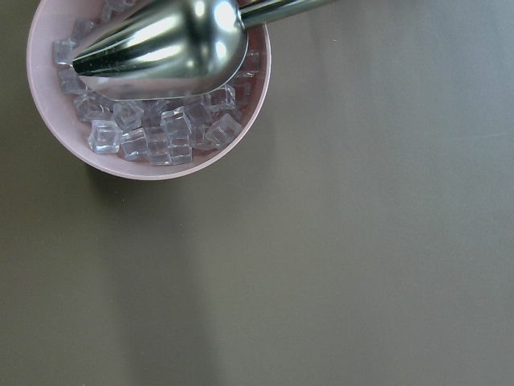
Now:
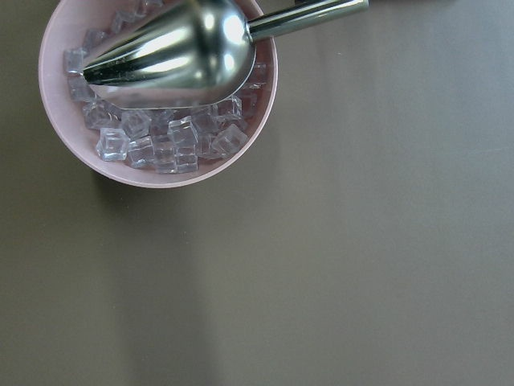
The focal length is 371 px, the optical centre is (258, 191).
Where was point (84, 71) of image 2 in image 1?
[74, 63]
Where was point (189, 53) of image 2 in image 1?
[180, 41]
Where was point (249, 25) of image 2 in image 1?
[240, 11]
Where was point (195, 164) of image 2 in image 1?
[189, 155]
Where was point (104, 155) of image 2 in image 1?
[96, 148]
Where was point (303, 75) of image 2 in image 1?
[297, 63]
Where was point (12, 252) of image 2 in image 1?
[7, 248]
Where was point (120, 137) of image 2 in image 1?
[112, 129]
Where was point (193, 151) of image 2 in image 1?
[187, 142]
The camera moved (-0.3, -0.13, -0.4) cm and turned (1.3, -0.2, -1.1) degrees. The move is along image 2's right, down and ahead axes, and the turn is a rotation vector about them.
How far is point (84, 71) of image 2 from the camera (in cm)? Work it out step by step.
In image 1: (74, 63)
Lens distortion: small
With the camera's turn undone = (74, 63) rotated by (-1.3, 0.2, 1.1) degrees = (79, 69)
Parallax in x = 79 - 84 = -5 px, too small to triangulate
Estimated depth ~ 32.0 cm
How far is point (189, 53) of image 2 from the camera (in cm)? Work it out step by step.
In image 1: (180, 41)
Lens distortion: small
With the camera's turn undone = (180, 41) rotated by (-1.3, 0.2, 1.1) degrees = (185, 49)
Parallax in x = 185 - 189 = -4 px, too small to triangulate
Estimated depth ~ 29.9 cm
